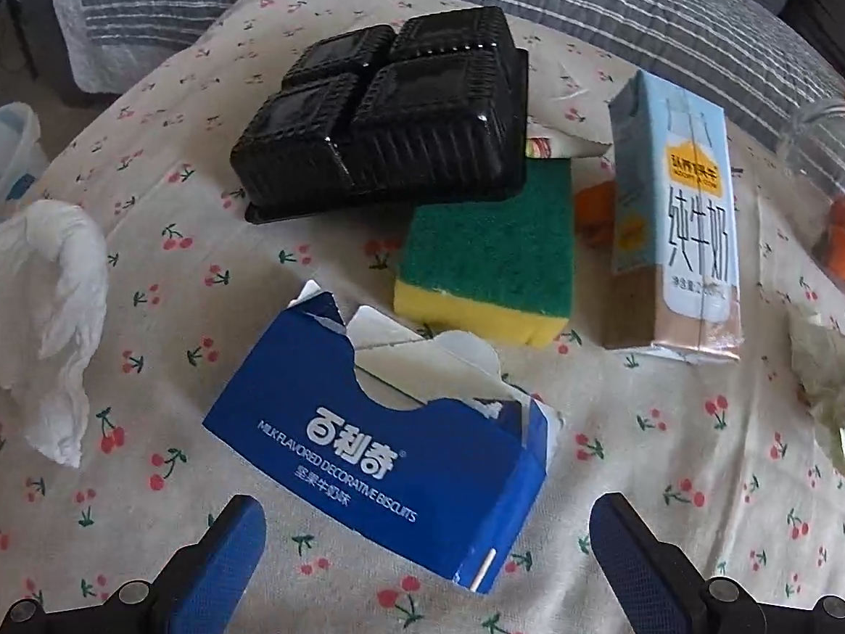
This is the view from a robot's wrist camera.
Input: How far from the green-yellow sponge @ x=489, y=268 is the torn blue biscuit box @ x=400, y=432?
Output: About 2.4 inches.
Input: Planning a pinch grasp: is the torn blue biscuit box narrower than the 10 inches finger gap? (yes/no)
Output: Yes.
